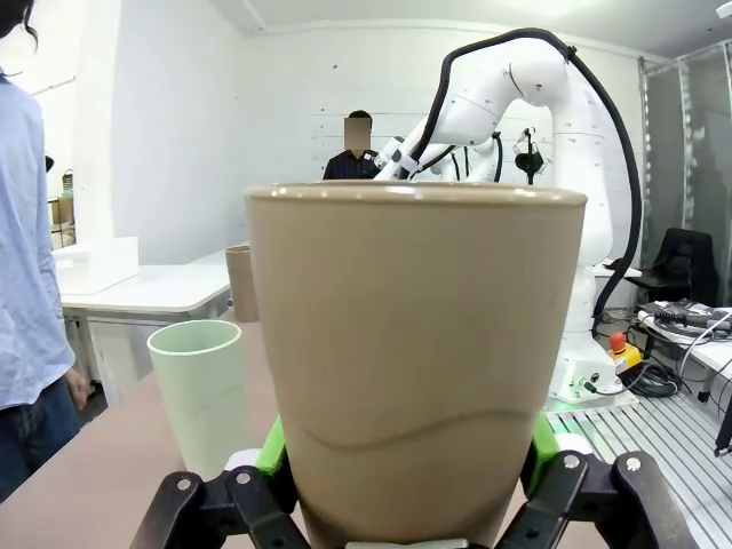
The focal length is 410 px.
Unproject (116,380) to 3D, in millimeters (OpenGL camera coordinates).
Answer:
(-1273, -494, -1804)

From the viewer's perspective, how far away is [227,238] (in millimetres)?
3048

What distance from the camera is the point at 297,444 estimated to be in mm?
88

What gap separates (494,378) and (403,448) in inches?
0.87

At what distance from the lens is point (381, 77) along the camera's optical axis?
320.3 centimetres

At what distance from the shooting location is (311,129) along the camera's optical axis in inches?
128.31

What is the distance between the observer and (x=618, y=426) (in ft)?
2.199

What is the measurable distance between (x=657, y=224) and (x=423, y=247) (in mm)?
4667

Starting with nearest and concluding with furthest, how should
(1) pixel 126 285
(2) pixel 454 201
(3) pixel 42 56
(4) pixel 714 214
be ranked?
(2) pixel 454 201
(1) pixel 126 285
(3) pixel 42 56
(4) pixel 714 214

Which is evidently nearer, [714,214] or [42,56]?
[42,56]

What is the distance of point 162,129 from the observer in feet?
6.658

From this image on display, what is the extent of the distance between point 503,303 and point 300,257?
0.112 feet

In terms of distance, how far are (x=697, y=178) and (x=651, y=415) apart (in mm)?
3395

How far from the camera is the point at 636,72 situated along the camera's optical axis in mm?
3395

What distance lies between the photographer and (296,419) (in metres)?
0.084

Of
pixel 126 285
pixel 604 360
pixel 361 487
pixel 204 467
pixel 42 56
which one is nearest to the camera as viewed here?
pixel 361 487

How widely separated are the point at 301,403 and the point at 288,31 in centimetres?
373.3

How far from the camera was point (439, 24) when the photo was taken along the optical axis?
314.0 centimetres

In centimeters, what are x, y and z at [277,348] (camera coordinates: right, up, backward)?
(-1.8, -1.3, -8.0)

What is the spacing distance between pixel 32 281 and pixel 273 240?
0.745 meters

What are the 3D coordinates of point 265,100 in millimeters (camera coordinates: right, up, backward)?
(-845, 1527, -3176)

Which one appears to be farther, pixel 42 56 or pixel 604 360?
pixel 42 56
